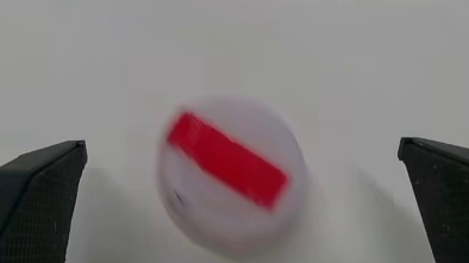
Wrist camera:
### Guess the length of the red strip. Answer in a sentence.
Taking its longest dimension, the red strip measures about 29 millimetres.

